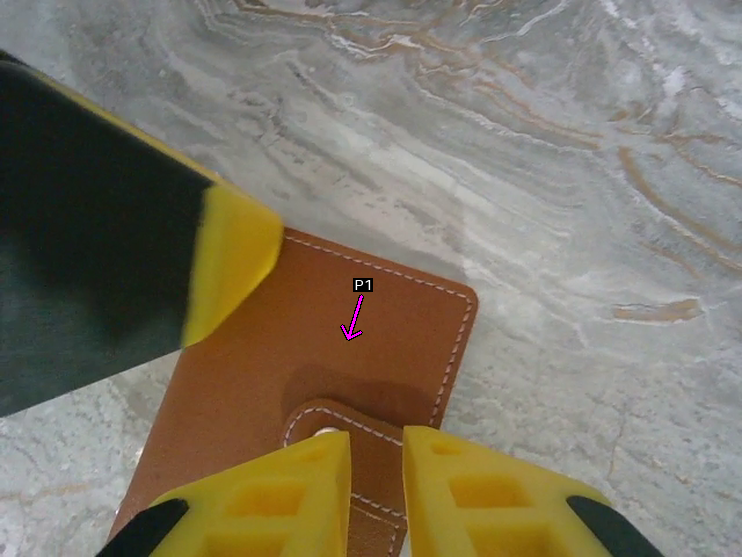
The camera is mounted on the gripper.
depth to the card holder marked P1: 12.7 centimeters.
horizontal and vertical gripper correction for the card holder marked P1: Left: 0.8 centimeters and up: 0.3 centimeters.
